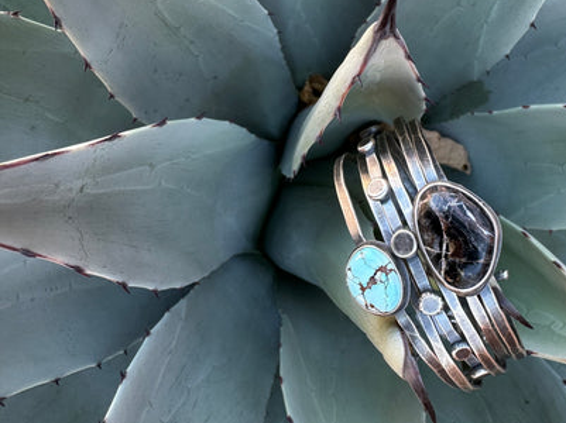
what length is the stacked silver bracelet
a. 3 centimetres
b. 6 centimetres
b
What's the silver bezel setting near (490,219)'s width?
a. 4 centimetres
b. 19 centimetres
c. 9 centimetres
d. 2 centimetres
d
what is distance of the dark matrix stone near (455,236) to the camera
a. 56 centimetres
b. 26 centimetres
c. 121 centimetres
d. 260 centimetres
b
